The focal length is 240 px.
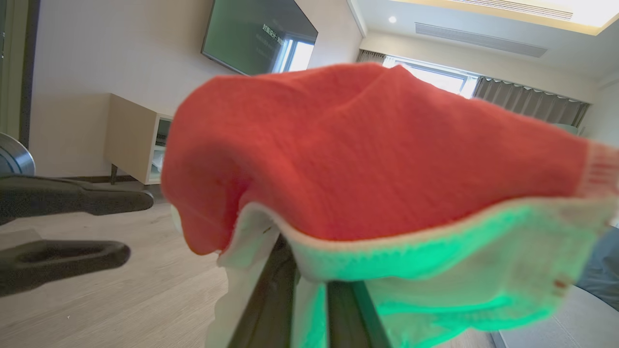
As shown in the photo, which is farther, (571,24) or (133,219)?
(571,24)

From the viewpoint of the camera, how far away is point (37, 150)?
1.04 metres

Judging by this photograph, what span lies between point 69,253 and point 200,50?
1.66 m

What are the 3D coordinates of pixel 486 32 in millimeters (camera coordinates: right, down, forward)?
(1960, -1562, 2568)

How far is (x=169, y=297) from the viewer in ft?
2.50

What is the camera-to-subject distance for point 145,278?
802mm

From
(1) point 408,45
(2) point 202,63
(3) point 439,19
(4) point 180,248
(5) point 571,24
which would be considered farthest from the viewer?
(1) point 408,45

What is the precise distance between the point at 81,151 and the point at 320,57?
2.37 meters

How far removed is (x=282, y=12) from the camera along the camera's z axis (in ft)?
6.11

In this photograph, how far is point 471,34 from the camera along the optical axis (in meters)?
2.69

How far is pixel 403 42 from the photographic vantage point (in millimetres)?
3261

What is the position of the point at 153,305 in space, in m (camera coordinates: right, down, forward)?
(-0.471, 0.400, 0.716)

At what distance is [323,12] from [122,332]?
2848mm

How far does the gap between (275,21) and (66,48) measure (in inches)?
52.26

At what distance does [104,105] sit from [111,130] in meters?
0.13

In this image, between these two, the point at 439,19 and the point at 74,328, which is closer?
the point at 74,328

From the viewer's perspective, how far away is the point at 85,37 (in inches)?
40.45

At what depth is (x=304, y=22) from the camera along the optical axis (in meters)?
2.15

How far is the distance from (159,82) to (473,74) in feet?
11.28

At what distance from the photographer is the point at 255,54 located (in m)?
1.81

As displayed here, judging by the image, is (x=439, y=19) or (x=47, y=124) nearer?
(x=47, y=124)

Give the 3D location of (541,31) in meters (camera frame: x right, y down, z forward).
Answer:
(2.278, -1.396, 2.226)

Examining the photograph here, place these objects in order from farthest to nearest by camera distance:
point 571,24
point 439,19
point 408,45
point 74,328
point 408,45, point 439,19, point 571,24, point 74,328
